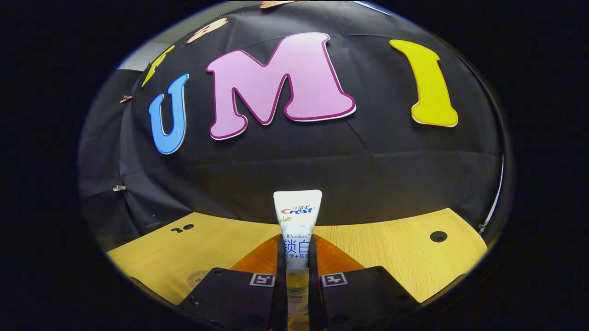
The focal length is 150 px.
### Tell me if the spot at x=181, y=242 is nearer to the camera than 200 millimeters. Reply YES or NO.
NO.

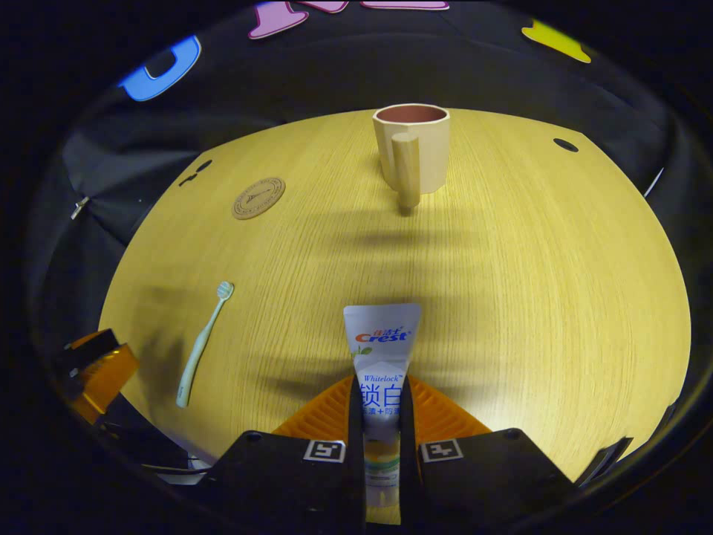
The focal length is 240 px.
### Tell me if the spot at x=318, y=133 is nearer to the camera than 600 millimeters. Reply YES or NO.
YES.

